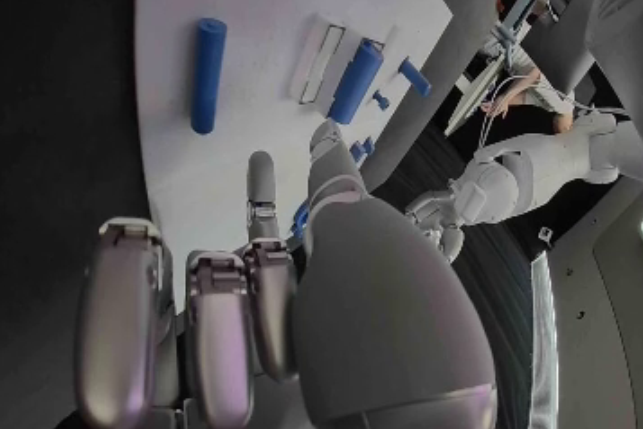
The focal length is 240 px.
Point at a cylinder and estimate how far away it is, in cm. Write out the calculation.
Pixel: (206, 74)
Opposite edges: (203, 134), (211, 19)
Size in the image = √((211 − 203)² + (134 − 19)²) = 115 px
Actual size ≈ 5.0 cm
Depth = focal length × actual size ÷ size in the image = 240 × 5.0 ÷ 115 = 10.4 cm
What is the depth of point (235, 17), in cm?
10.3
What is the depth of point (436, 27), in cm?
26.0
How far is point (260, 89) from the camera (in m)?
0.152
